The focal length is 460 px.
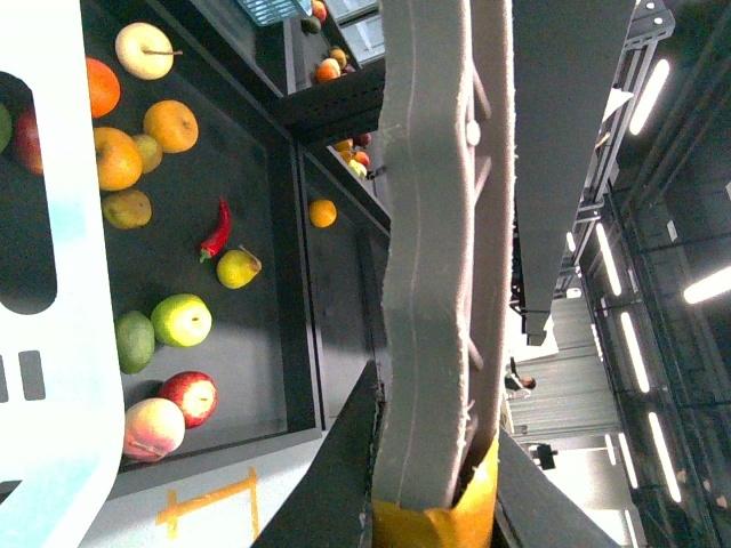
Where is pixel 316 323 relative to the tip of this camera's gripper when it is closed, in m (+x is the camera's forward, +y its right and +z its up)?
(0.924, -0.116, -0.081)

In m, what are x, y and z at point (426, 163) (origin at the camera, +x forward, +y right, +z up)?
(0.060, 0.008, 0.015)

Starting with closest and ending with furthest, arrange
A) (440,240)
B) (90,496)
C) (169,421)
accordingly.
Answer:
(440,240)
(90,496)
(169,421)

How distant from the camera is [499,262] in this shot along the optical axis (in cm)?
6.5

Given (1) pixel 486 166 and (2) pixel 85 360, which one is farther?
(2) pixel 85 360

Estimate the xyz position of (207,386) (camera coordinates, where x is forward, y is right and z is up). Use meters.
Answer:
(0.646, -0.224, -0.154)

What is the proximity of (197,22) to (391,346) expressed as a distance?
97.4 cm

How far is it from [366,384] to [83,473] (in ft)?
0.576

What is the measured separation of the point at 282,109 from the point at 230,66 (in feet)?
0.526

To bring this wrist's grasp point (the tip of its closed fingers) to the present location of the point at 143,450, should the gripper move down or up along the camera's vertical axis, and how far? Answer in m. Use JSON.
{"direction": "down", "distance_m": 0.187}

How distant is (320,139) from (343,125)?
73 millimetres

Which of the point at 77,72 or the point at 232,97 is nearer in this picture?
the point at 77,72

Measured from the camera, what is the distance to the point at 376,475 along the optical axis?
0.199 feet

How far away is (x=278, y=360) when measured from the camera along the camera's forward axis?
3.124 ft

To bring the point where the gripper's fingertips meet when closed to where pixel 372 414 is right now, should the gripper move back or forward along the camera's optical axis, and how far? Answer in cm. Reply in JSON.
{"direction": "back", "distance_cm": 2.3}

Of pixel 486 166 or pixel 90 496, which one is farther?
pixel 90 496

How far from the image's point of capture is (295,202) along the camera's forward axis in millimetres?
1067

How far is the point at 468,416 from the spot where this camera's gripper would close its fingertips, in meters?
0.037

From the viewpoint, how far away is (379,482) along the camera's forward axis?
61mm

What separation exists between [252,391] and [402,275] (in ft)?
2.751

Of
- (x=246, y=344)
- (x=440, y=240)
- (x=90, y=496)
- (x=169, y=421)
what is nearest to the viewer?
(x=440, y=240)

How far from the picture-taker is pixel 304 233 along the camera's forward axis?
3.524 feet

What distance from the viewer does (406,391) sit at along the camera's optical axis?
0.061m

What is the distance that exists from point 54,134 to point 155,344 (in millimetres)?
500

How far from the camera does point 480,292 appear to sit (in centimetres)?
6.5

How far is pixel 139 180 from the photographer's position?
681 millimetres

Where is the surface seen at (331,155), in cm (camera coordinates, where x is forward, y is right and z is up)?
(134.4, -9.6, 36.2)
